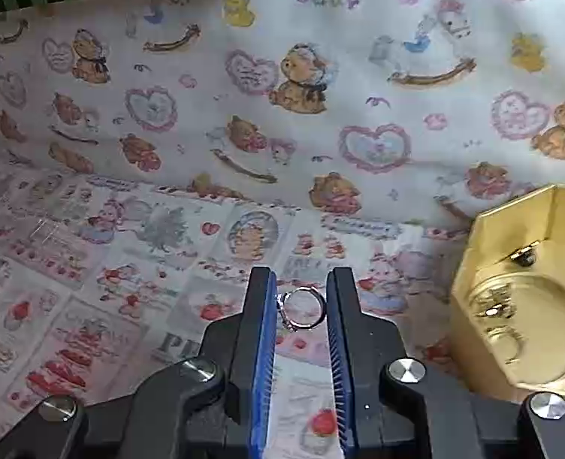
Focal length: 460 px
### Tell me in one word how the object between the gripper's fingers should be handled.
Gently

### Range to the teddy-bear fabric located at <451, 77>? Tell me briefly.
Around 0.19 m.

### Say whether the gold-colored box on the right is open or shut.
The box is open.

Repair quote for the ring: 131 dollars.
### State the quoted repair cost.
131 dollars

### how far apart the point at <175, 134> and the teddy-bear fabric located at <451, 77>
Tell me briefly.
0.16 m or so.

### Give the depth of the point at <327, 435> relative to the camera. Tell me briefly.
About 0.18 m from the camera.

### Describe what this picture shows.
A black two-fingered gripper holds a small ring-shaped piece of jewelry in front of teddy-bear patterned material, with a gold-colored box of small items at the right.

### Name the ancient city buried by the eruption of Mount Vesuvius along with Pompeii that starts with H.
Herculaneum

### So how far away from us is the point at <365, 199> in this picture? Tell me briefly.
About 0.26 m.

